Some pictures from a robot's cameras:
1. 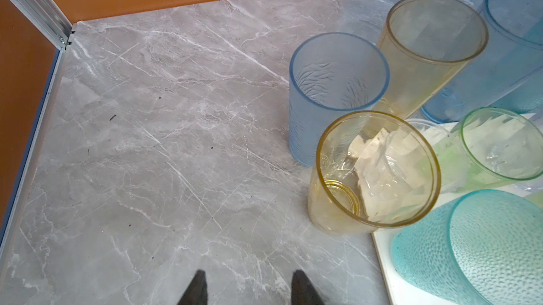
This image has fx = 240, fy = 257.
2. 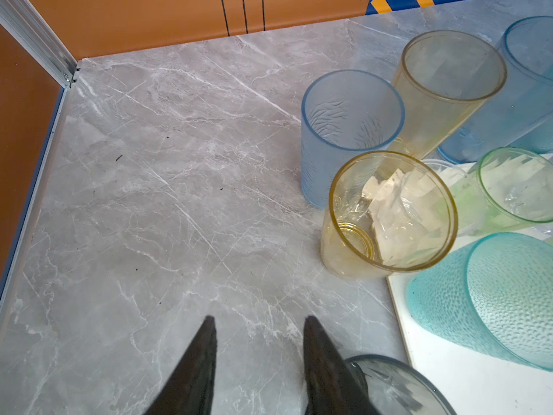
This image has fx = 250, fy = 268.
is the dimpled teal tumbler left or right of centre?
right
